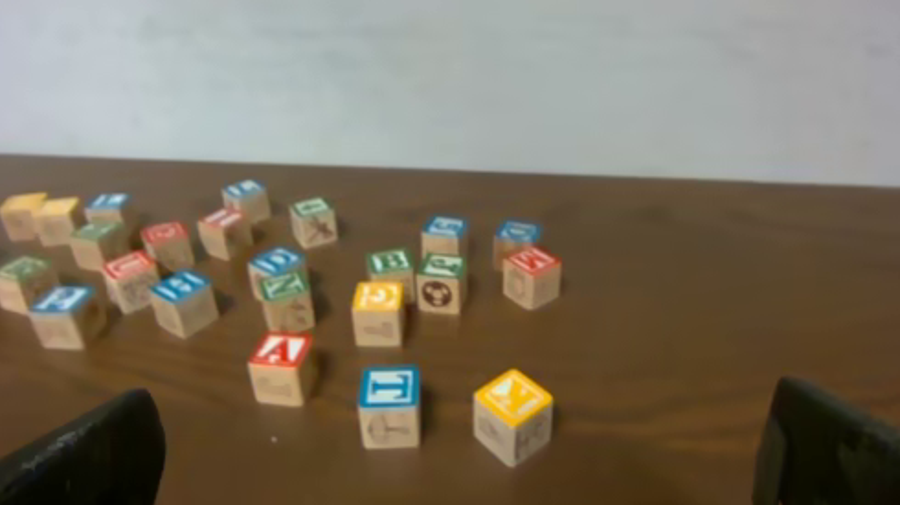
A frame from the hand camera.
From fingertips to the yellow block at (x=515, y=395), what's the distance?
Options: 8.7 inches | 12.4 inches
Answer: 8.7 inches
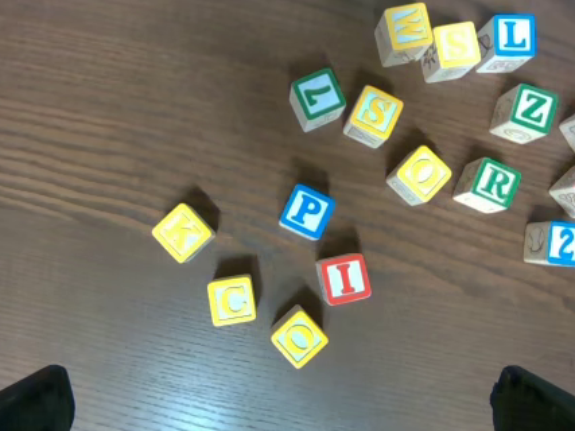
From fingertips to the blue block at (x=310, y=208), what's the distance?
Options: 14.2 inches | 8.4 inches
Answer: 8.4 inches
